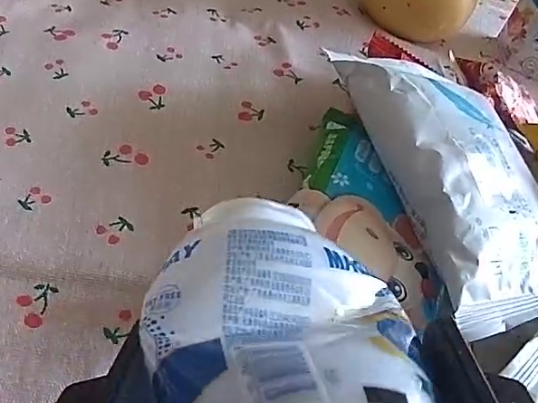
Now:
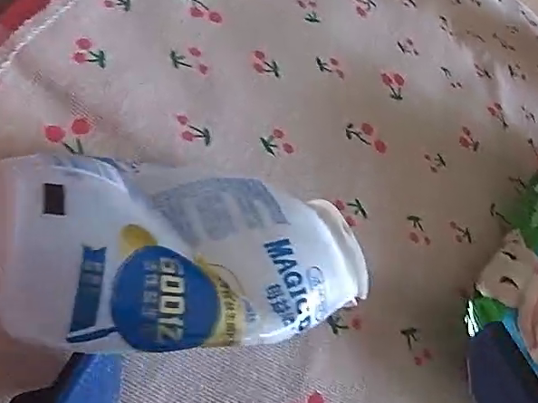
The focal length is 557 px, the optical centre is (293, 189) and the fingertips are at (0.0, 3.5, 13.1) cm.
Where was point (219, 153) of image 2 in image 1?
out of view
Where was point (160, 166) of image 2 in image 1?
out of view
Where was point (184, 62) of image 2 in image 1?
out of view
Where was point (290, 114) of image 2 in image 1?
[44, 169]
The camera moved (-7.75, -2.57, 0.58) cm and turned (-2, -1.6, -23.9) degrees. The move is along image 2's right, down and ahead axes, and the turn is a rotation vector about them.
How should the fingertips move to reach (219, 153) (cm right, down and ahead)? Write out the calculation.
Match in image 1: out of view, so can't triangulate
Depth by eye: about 17.1 cm
Right of the camera = (x - centre x) * depth / focal length = (219 - 293) * 17.1 / 557 = -2.3 cm
Down from the camera = (y - centre y) * depth / focal length = (153 - 189) * 17.1 / 557 = -1.1 cm
Offset = (right, down, depth) - fingertips = (-2.3, -1.1, 17.1) - (0.0, 3.5, 13.1) = (-2.3, -4.6, 4.0) cm
Between the fingers? no
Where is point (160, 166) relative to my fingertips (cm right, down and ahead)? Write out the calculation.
Match in image 1: out of view, so can't triangulate
Depth by eye: about 15.6 cm
Right of the camera = (x - centre x) * depth / focal length = (160 - 293) * 15.6 / 557 = -3.7 cm
Down from the camera = (y - centre y) * depth / focal length = (166 - 189) * 15.6 / 557 = -0.6 cm
Offset = (right, down, depth) - fingertips = (-3.7, -0.6, 15.6) - (0.0, 3.5, 13.1) = (-3.7, -4.1, 2.5) cm
Between the fingers? no
